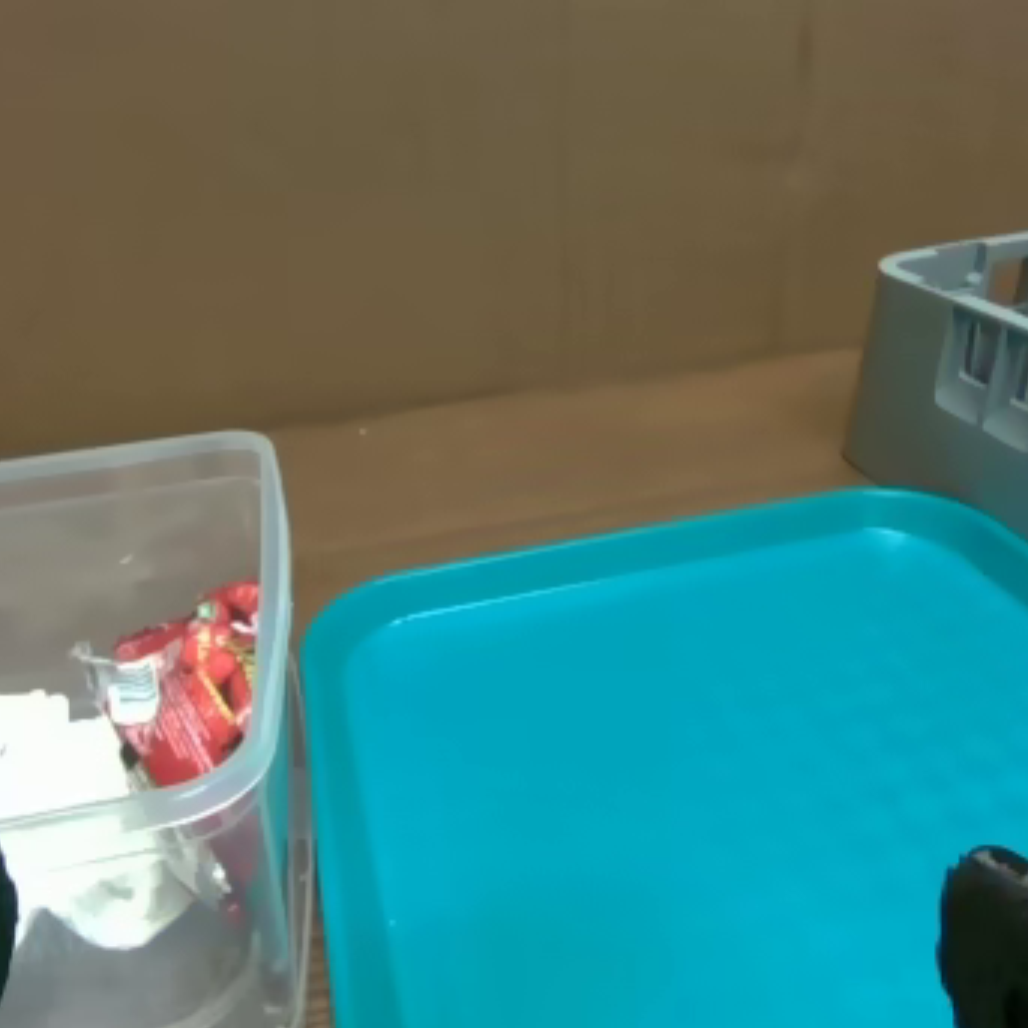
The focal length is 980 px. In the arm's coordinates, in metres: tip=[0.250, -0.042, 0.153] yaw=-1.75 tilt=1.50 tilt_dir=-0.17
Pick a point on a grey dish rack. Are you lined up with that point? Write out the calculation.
Grey dish rack: at (996, 409)
Going straight down, the gripper lands: below the image
Error right in the image ~ 0.214 m
Error up in the image ~ 0.323 m
Image right, in the arm's axes = (cos(yaw), sin(yaw)) = (cos(-1.75), sin(-1.75)) = (-0.178, -0.984)
Image up, in the arm's axes = (-sin(yaw), cos(yaw)) = (0.984, -0.178)
Move = error right * image right + error up * image up = 0.214 * (-0.178, -0.984) + 0.323 * (0.984, -0.178) = (0.280, -0.268) m
New position = tip + move = (0.250, -0.042) + (0.280, -0.268) = (0.530, -0.310) m
Length of the move = sqrt(0.280**2 + (-0.268)**2) = 0.388 m
Lined up (within 0.02 m)? 0.388 >= 0.02, so no
